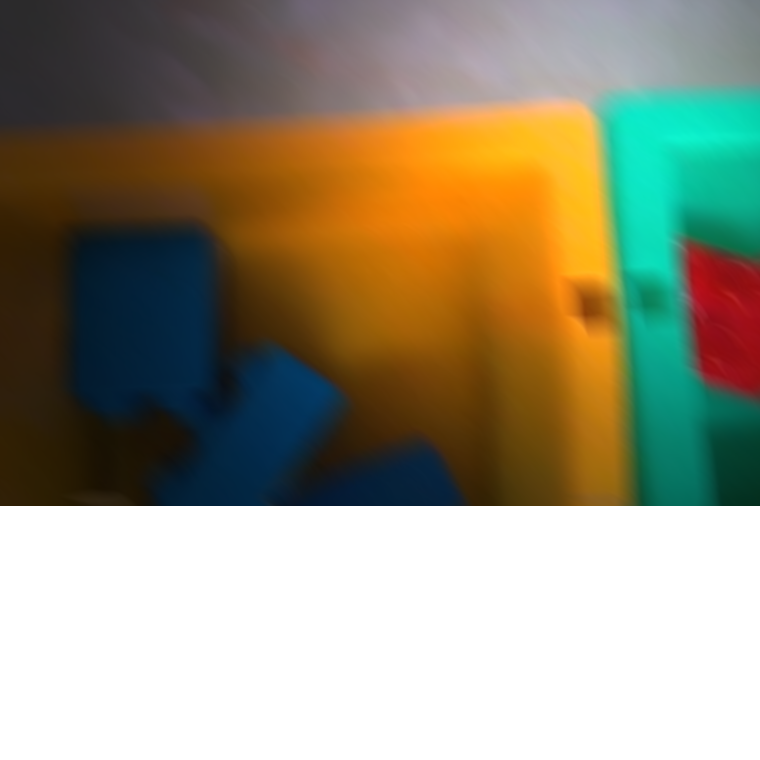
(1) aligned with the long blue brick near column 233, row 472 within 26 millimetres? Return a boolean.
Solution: false
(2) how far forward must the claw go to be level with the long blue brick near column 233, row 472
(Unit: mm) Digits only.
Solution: 53
